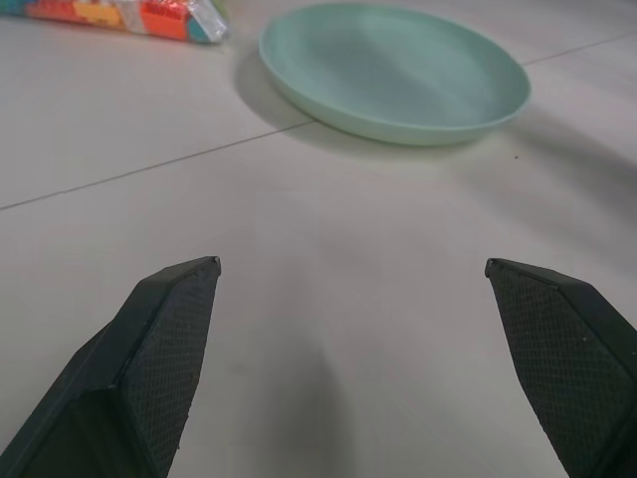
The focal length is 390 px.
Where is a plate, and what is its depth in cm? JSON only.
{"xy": [394, 71], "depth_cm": 30.7}
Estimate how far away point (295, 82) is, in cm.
27.5
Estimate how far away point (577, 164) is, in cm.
25.4
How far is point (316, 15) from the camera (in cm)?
32.2
